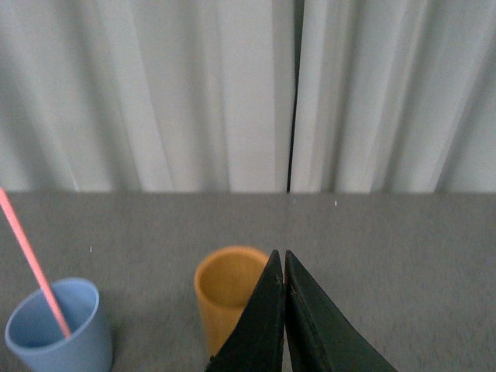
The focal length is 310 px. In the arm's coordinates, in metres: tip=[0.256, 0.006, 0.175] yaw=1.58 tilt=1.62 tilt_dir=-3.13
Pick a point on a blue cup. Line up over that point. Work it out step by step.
Blue cup: at (35, 339)
Going straight down, the gripper lands: below the picture
Offset right in the picture ≈ -0.229 m
Offset up in the picture ≈ 0.127 m
Picture right, in the arm's axes = (cos(yaw), sin(yaw)) = (cos(1.58), sin(1.58)) = (-0.009, 1.000)
Picture up, in the arm's axes = (-sin(yaw), cos(yaw)) = (-1.000, -0.009)
Move = offset right × picture right + offset up × picture up = -0.229 × (-0.009, 1.000) + 0.127 × (-1.000, -0.009) = (-0.125, -0.230) m
Goal = tip + move = (0.256, 0.006) + (-0.125, -0.230) = (0.131, -0.224) m
Length of the move = √((-0.125)² + (-0.230)²) = 0.262 m
Lined up to begin with (within 0.02 m)? 0.262 ≥ 0.02, so no
